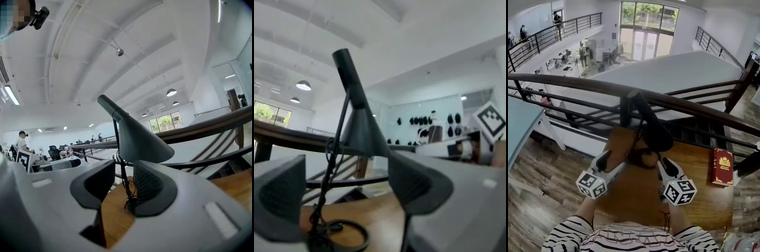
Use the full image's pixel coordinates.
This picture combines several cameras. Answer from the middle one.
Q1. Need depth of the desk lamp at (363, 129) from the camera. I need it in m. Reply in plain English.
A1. The distance between the lens and the desk lamp at (363, 129) is 0.28 meters.

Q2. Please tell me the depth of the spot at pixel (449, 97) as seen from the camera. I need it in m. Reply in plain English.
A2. Looking through the camera, the spot at pixel (449, 97) is about 3.46 meters away.

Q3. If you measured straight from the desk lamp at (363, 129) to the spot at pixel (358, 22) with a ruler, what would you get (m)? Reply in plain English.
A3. The actual distance between the desk lamp at (363, 129) and the spot at pixel (358, 22) is close to 3.39 meters.

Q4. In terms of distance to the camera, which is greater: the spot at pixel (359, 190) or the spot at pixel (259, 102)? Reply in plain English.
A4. For the spot at pixel (359, 190) versus the spot at pixel (259, 102), the deeper object is the spot at pixel (259, 102).

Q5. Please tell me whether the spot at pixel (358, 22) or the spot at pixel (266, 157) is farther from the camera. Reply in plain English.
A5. Between the spot at pixel (358, 22) and the spot at pixel (266, 157), the one lying at greater depth is the spot at pixel (358, 22).

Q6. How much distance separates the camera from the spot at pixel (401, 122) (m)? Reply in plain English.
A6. From the lens, the spot at pixel (401, 122) is about 4.61 meters away.

